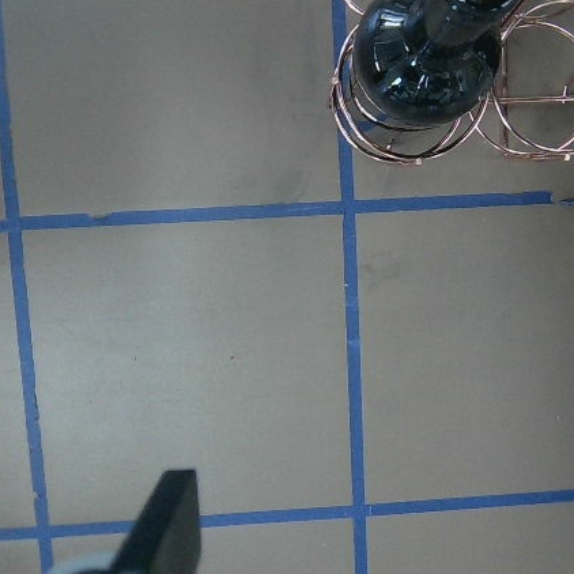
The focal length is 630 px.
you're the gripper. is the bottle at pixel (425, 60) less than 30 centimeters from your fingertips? Yes.
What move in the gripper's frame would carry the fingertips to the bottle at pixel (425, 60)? 2.6 centimeters right, 13.0 centimeters up and 13.1 centimeters forward.
